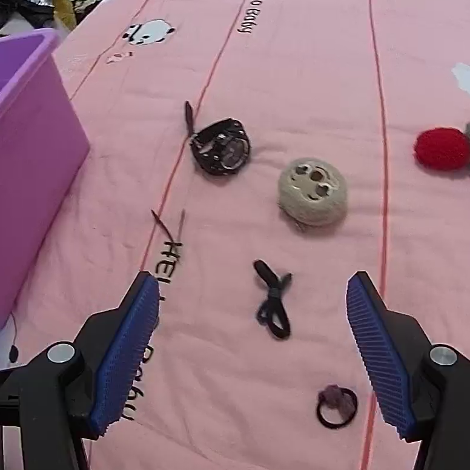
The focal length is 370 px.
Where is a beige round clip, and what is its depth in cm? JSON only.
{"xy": [314, 193], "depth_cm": 36.0}
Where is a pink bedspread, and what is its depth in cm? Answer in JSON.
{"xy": [432, 23], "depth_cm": 55.1}
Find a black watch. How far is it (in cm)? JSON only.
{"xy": [220, 148], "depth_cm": 41.0}
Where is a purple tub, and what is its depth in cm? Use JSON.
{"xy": [8, 169], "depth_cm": 33.8}
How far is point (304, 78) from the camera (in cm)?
51.3
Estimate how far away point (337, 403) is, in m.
0.27
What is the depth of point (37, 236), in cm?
40.4
